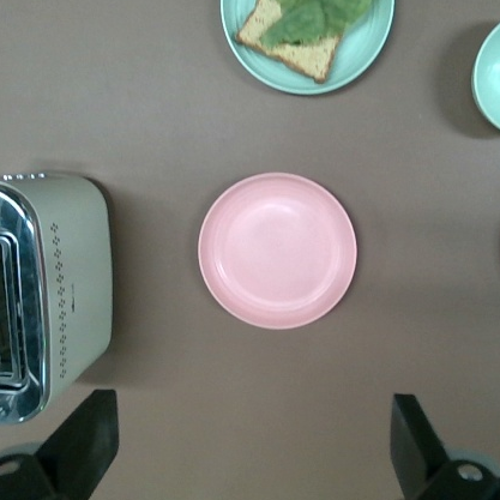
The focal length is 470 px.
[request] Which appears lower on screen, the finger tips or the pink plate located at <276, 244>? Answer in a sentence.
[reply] In the 2D image, the finger tips appear lower than the pink plate located at <276, 244>.
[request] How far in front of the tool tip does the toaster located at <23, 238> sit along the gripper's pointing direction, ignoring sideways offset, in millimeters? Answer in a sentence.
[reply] Projected onto the approach axis, the distance from the fingertips to the toaster located at <23, 238> comes to 276 mm.
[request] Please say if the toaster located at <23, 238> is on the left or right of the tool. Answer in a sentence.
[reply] The lateral correction needed for the toaster located at <23, 238> is to the left.
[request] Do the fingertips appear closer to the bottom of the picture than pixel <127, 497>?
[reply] No.
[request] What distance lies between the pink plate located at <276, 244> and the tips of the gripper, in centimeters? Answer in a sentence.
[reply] The gap from the gripper tips to the pink plate located at <276, 244> is around 44.2 cm.
